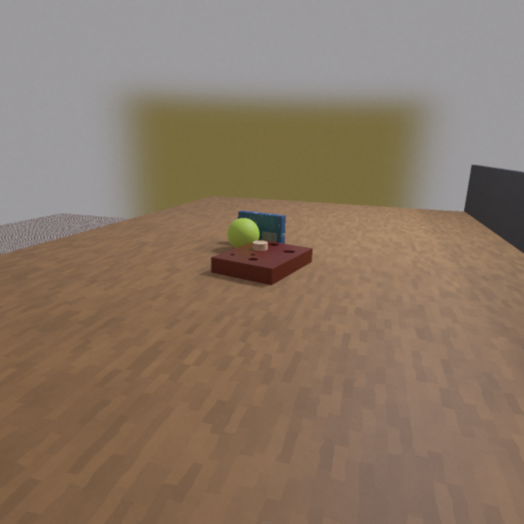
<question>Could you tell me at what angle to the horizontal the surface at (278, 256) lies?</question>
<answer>approximately 0 deg</answer>
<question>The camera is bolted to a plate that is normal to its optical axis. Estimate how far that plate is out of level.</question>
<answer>approximately 74 deg</answer>
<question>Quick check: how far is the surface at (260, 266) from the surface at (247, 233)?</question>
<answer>approximately 0.183 meters</answer>
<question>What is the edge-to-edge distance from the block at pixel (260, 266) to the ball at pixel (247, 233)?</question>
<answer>approximately 0.007 meters</answer>
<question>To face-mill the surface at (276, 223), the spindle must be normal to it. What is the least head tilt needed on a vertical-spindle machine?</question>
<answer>approximately 90 deg</answer>
